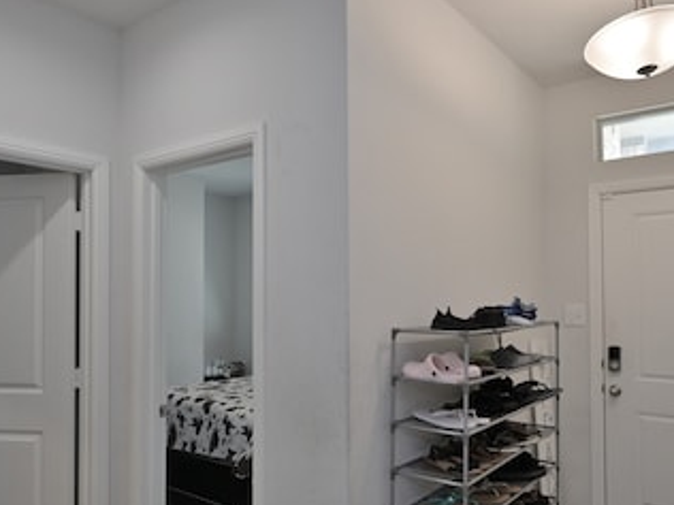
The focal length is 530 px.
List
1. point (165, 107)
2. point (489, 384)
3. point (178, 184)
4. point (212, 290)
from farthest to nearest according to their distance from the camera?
point (212, 290) > point (178, 184) > point (165, 107) > point (489, 384)

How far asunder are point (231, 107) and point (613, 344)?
221 centimetres

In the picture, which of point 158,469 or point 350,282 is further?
point 158,469

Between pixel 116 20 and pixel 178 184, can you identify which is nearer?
pixel 116 20

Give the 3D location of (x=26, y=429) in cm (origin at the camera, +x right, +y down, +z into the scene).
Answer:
(-135, 81, 258)

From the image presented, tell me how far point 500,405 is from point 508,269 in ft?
2.93

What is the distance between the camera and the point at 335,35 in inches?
71.8

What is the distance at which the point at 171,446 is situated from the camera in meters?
3.55

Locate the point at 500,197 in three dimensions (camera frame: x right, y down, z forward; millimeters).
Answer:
(828, -268, 2567)

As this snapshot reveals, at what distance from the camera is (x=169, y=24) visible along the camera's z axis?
97.6 inches

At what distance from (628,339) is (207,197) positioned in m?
4.71

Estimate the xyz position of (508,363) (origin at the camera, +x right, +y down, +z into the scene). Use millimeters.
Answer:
(687, 440, 1986)

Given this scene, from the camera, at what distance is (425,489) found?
6.31ft

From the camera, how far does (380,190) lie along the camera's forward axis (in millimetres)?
1860

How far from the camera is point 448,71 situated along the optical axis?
89.9 inches

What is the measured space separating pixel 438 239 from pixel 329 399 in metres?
0.80

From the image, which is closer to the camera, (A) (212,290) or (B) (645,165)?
(B) (645,165)

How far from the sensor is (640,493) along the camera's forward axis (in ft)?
8.26

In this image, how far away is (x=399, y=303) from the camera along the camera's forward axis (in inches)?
75.2

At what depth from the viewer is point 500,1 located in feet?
7.41

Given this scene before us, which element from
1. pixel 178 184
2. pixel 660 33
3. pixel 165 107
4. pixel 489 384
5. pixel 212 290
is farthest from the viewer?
pixel 212 290

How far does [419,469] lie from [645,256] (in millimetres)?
1713

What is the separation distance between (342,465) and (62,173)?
6.05 feet
